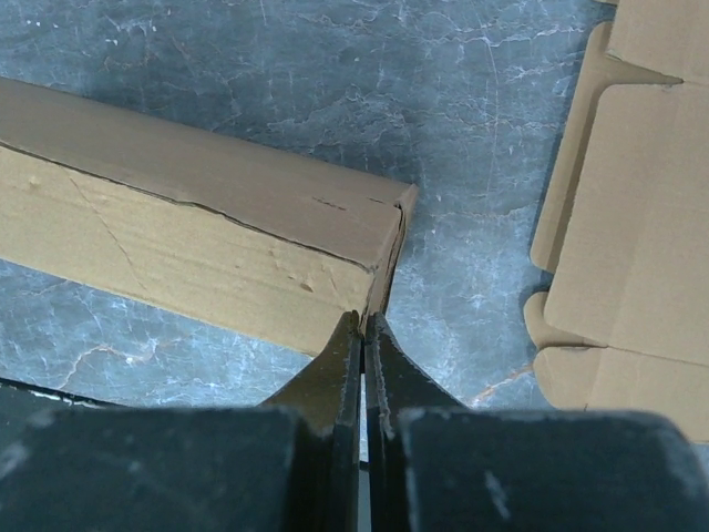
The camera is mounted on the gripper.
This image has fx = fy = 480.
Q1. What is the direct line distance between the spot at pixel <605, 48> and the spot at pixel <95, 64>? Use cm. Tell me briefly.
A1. My estimate is 35.0 centimetres.

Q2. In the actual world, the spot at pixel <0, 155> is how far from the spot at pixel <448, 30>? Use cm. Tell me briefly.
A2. Looks like 26.1 centimetres.

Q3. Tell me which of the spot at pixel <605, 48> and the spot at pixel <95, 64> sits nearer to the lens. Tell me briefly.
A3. It looks like the spot at pixel <605, 48> is nearer.

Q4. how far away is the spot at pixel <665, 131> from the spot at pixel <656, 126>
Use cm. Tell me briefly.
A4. Straight line: 0.7 centimetres.

